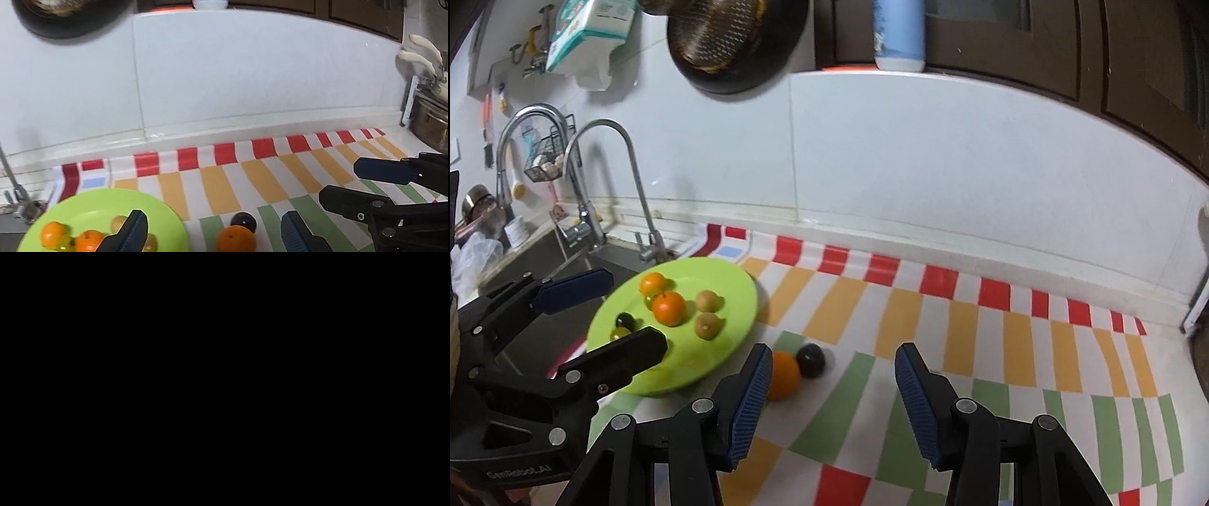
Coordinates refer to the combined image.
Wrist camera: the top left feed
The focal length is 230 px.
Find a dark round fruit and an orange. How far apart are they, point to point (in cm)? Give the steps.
Dark round fruit: pixel (244, 223), depth ≈ 24.7 cm
Orange: pixel (236, 244), depth ≈ 21.3 cm
Gap in the image plane ≈ 1.7 cm
Depth gap = 24.7 − 21.3 = 3.4 cm
Total distance = √(gap in the image plane² + depth gap²) = √(1.7² + 3.4²) = 3.8 cm
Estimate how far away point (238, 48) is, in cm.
34.4
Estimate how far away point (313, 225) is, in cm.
26.4
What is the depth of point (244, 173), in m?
0.364
